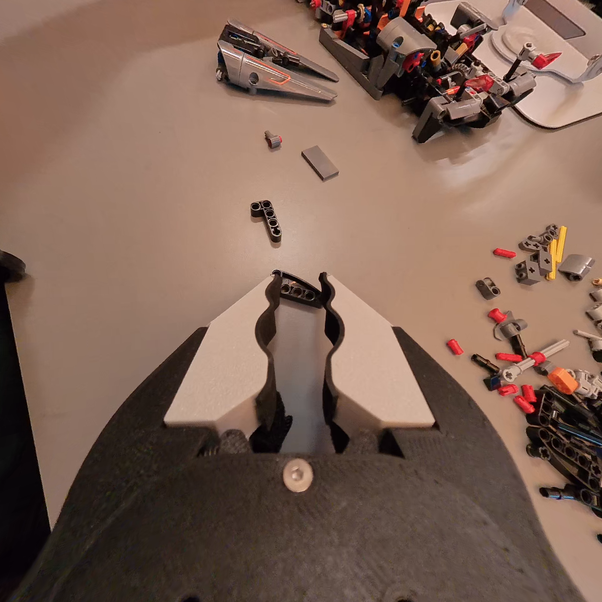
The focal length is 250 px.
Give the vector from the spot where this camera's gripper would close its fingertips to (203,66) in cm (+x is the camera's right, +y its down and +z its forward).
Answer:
(-9.0, -20.1, 8.0)

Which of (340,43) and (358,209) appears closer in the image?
(358,209)

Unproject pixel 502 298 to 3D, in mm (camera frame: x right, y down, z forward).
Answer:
(147, -2, 185)

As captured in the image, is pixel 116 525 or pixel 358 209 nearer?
pixel 116 525

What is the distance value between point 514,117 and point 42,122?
427 mm

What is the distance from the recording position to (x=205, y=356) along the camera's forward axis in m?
0.080

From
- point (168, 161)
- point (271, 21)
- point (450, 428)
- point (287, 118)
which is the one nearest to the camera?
point (450, 428)

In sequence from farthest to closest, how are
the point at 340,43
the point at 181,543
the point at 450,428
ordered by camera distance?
the point at 340,43
the point at 450,428
the point at 181,543

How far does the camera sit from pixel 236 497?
46 mm

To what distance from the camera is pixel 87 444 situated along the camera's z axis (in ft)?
0.415

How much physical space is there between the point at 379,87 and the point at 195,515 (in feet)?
1.045

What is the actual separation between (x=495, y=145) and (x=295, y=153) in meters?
0.197

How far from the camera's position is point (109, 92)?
20.8cm

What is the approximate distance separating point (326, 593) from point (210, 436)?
0.121 ft

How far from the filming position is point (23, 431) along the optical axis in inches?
4.99

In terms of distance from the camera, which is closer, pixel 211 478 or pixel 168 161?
pixel 211 478

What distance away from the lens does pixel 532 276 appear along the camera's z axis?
0.604 feet

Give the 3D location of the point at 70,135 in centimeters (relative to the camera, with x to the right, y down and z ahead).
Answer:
(-17.3, -12.4, 18.9)

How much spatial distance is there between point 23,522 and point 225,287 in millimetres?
142

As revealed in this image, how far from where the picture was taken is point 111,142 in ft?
0.628

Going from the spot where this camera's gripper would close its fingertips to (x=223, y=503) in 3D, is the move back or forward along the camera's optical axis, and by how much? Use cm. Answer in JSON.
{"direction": "back", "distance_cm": 10.7}

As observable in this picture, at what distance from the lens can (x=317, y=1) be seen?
260 mm

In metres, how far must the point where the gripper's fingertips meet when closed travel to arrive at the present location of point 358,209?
0.086

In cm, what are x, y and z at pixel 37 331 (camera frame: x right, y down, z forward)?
(-14.8, 1.7, 14.1)

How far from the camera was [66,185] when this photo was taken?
175 mm

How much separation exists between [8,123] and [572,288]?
44.3 centimetres

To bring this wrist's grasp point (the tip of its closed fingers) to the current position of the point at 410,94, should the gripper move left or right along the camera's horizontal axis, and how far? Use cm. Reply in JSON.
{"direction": "right", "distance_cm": 10.3}
